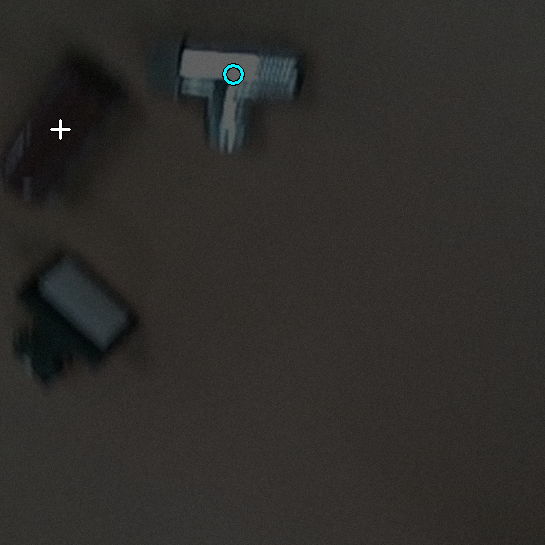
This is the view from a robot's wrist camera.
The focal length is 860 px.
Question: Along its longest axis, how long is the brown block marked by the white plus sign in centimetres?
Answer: 6.5cm

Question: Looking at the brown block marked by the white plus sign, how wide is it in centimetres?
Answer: 3.1cm

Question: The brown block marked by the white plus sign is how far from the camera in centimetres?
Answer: 34.2cm

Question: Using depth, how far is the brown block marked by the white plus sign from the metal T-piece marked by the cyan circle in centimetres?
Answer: 7.6cm

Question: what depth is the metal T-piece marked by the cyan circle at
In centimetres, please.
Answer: 31.5cm

